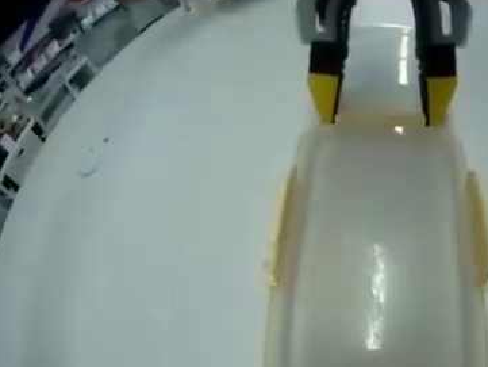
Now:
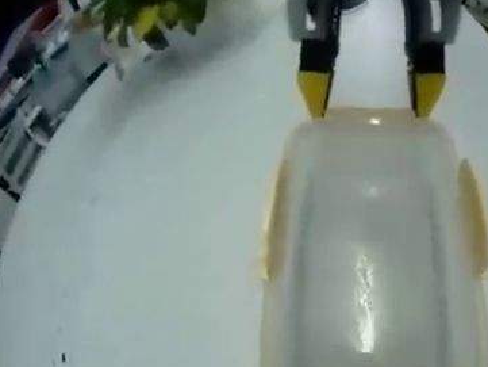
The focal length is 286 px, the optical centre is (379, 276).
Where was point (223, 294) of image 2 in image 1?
[282, 60]
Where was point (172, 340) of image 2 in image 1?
[229, 85]
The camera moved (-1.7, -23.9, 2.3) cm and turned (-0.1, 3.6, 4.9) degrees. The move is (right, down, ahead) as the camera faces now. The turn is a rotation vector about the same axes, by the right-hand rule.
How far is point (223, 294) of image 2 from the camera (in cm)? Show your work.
In image 1: (282, 60)
Lens distortion: too large to triangulate
Estimated depth ≈ 20.1 cm
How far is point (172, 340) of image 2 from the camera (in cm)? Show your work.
In image 1: (229, 85)
Lens distortion: too large to triangulate
Estimated depth ≈ 18.6 cm
